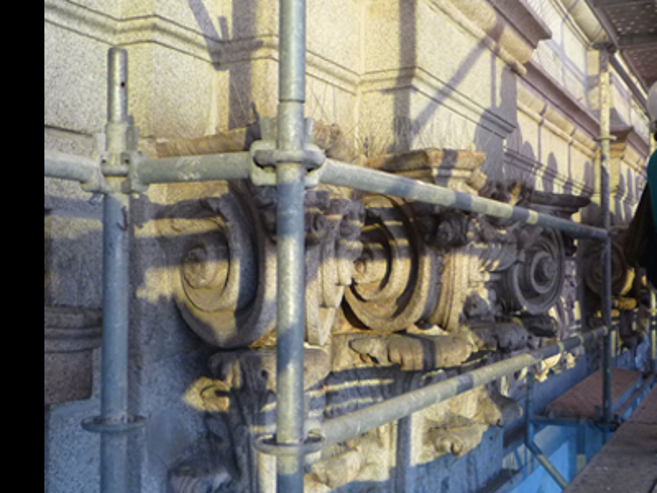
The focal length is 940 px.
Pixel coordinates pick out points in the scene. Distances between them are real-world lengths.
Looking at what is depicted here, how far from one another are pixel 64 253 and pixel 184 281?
0.41 metres

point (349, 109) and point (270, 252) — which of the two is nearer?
point (270, 252)

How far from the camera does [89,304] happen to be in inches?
105

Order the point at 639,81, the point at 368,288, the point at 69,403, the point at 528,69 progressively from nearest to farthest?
the point at 69,403
the point at 368,288
the point at 528,69
the point at 639,81

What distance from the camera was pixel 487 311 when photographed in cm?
373

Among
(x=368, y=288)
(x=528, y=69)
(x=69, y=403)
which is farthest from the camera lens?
(x=528, y=69)

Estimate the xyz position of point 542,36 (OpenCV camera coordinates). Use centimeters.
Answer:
(126, -124, 544)

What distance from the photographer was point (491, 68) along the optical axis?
4.91 m

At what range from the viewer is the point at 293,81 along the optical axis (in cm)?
208

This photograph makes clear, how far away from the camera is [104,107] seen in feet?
8.93

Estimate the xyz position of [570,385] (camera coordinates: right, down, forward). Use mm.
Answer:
(1777, 1024, 6774)

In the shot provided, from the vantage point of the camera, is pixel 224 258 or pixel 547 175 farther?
pixel 547 175

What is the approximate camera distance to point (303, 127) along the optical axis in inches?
82.3

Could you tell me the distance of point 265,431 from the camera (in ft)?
9.09

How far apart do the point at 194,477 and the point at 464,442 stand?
1.30m

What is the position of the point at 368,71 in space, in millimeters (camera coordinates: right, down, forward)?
(171, -746, 4014)

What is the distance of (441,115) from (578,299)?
2.08 meters

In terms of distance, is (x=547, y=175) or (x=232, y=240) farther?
(x=547, y=175)

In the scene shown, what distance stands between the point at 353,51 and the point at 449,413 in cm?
156

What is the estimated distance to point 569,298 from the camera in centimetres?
515

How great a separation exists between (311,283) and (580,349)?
2.67 m

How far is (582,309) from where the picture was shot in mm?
5781

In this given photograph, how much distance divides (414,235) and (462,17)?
152 cm
